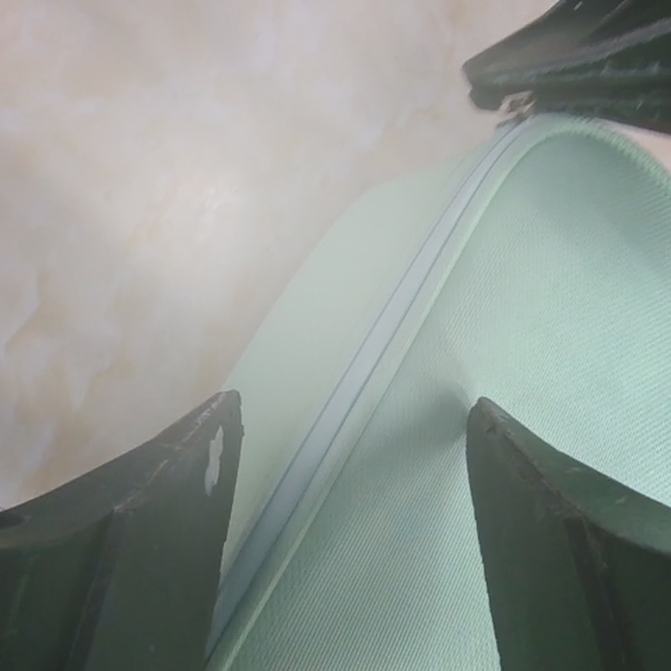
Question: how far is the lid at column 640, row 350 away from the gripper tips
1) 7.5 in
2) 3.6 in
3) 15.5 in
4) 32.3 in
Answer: 2) 3.6 in

